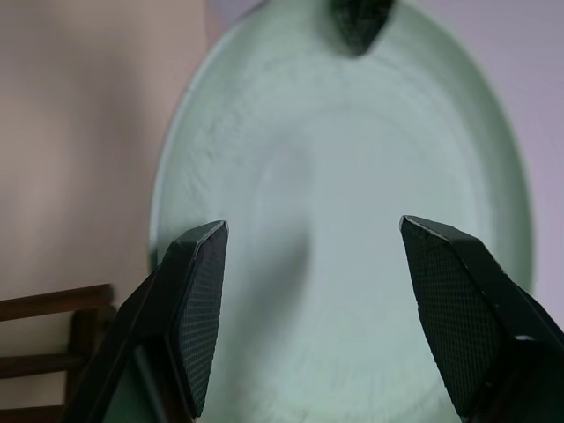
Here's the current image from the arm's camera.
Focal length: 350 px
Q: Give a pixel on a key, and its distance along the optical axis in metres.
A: I can't answer that: there isn't a key in the photo.
